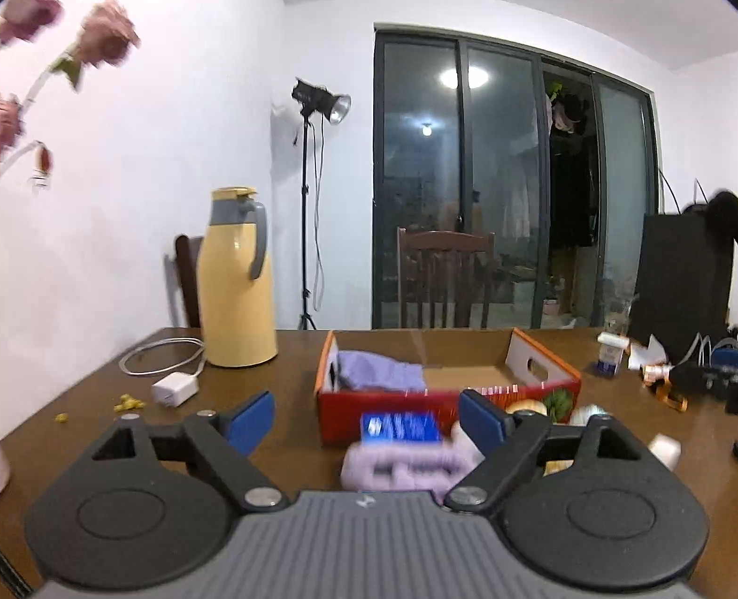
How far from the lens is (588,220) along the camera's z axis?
8.962 feet

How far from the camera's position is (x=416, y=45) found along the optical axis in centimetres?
184.8

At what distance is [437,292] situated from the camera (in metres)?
1.551

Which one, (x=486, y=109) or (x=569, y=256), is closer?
(x=486, y=109)

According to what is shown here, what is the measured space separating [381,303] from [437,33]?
1.835 m

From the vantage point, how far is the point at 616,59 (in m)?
1.712

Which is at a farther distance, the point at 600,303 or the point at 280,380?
the point at 600,303

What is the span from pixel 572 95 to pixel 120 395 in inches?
138.36

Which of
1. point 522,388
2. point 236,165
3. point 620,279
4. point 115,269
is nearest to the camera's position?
point 522,388

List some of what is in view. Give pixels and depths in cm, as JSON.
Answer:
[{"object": "folded purple cloth", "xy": [381, 376], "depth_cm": 49.7}, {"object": "blue packet", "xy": [400, 428], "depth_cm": 30.9}, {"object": "yellow thermos", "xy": [235, 277], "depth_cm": 53.5}]

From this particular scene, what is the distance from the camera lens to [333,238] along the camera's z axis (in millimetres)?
1985

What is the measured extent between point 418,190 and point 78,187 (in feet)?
6.220

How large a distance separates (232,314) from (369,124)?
1.701 metres

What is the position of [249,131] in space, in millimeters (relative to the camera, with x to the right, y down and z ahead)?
(-543, -774, 1409)

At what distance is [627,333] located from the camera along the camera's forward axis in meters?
0.691

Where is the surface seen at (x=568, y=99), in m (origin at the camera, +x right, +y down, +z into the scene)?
(1.770, -1.788, 2.372)

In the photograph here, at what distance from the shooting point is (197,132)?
2.981 ft

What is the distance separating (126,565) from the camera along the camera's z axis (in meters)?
0.032
